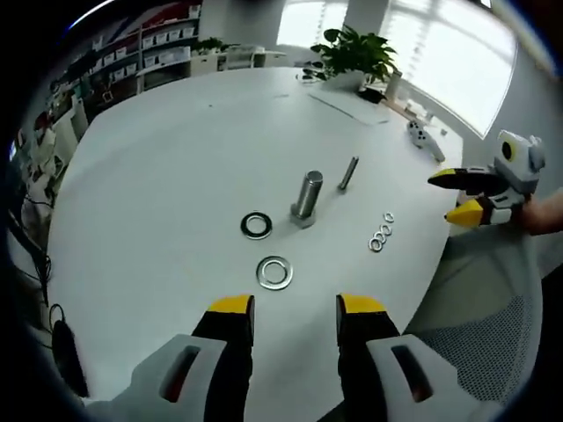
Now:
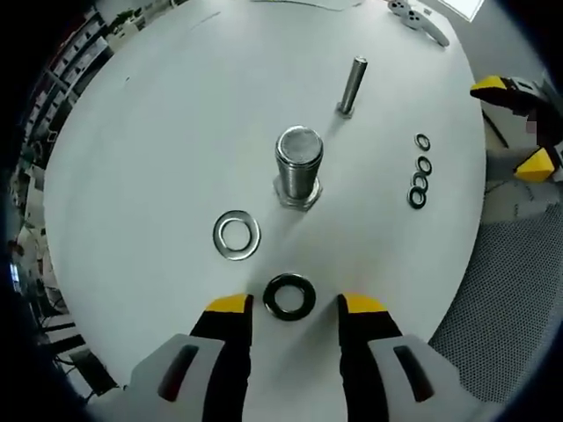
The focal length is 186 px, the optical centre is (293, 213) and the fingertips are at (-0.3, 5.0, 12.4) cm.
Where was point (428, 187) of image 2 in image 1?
[386, 242]
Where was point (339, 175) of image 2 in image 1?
[328, 219]
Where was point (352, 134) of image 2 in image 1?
[343, 203]
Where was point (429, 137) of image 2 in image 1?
[394, 217]
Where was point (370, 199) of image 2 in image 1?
[343, 237]
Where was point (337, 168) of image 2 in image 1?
[327, 215]
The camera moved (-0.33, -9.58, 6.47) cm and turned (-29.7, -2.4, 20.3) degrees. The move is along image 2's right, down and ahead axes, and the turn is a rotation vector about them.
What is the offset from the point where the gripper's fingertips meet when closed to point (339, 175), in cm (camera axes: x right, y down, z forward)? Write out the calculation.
Same point in image 1: (328, 219)
Lens distortion: small
With the camera's turn undone = (328, 219) rotated by (29.7, 2.4, -20.3) degrees = (323, 99)
Parallax in y = 99 - 175 = -76 px
Pixels from centre = 99 - 213 = -114 px
Depth = (focal length × move down - pixels from centre × move ahead) / parallax = (186 × (-9.58) - (-114) × 6.47) / (-76) = (-1781.88 - (-737.58)) / (-76) = -1044.3 / (-76) = 13.7 cm
Right of the camera ≈ 3.6 cm
Down from the camera ≈ -2.9 cm
From the fingertips = (right, down, depth) - fingertips = (3.6, -2.9, 13.7) - (-0.3, 5.0, 12.4) = (3.9, -7.9, 1.3) cm
If I closed now, would that point be between the fingertips? no
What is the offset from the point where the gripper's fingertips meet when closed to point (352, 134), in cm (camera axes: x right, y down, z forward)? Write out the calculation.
Same point in image 1: (343, 203)
Lens distortion: too large to triangulate
Depth ≈ 14.4 cm
Right of the camera ≈ 5.1 cm
Down from the camera ≈ -6.8 cm
From the fingertips = (right, down, depth) - fingertips = (5.1, -6.8, 14.4) - (-0.3, 5.0, 12.4) = (5.4, -11.8, 2.0) cm
If I closed now, would that point be between the fingertips? no
